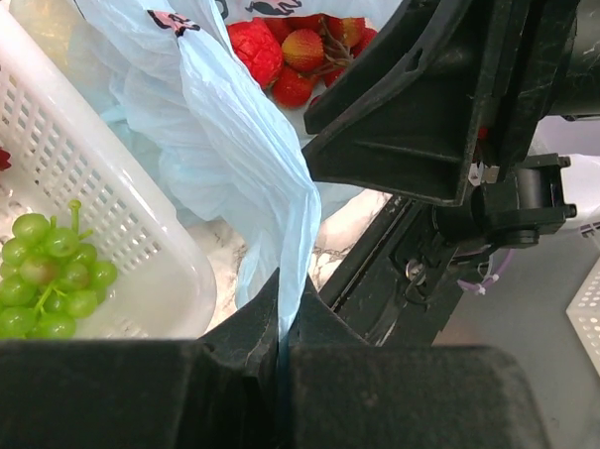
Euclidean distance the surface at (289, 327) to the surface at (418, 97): 108 mm
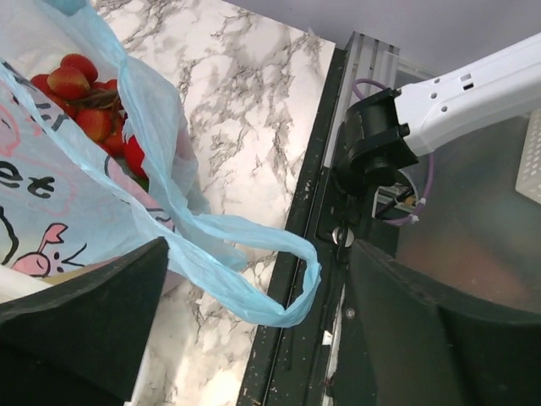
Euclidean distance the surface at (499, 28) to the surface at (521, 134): 188 mm
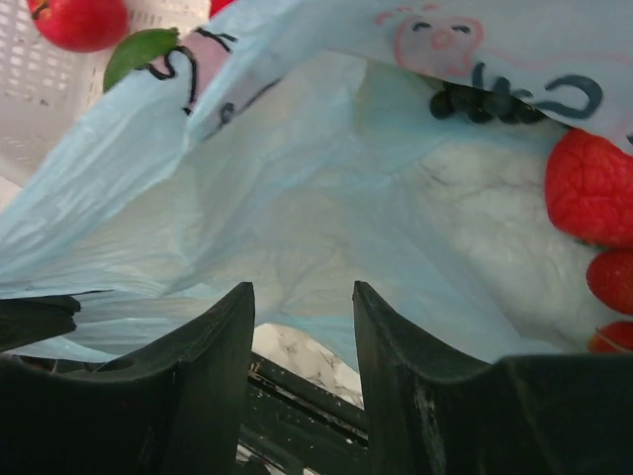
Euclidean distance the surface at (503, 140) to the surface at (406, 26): 137 mm
